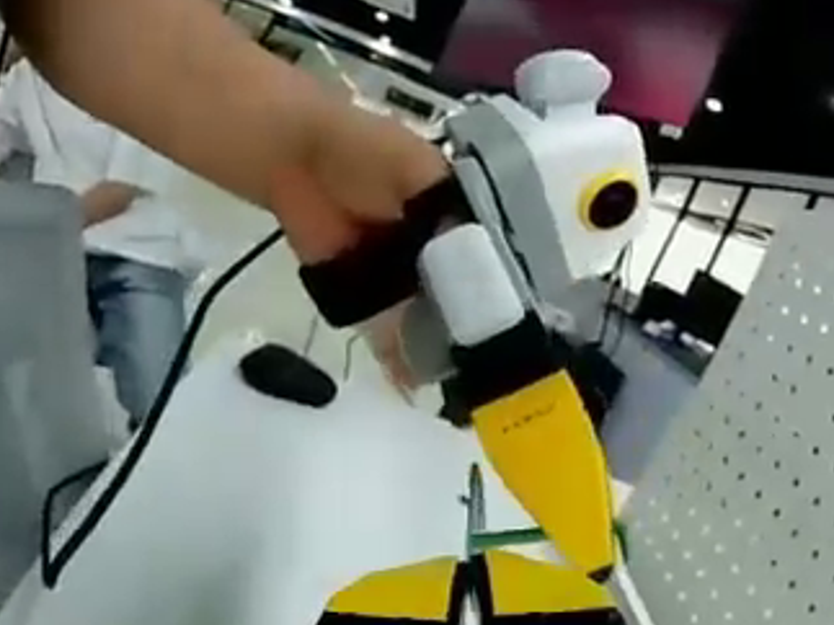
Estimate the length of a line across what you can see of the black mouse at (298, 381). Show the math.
Actual span ≈ 9.3 cm
Edges: (247, 356), (333, 399)
Span in pixels = sqrt((333 - 247)^2 + (399 - 356)^2) = 96 px
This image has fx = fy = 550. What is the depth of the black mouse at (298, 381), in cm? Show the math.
Depth = focal length * actual span / span in pixels = 550 * 9.3 / 96 = 53.3 cm
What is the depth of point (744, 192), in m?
5.041
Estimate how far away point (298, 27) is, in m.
5.493
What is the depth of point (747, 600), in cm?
30.2
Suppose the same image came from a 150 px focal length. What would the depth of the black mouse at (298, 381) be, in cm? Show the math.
Depth = focal length * actual span / span in pixels = 150 * 9.3 / 96 = 14.5 cm
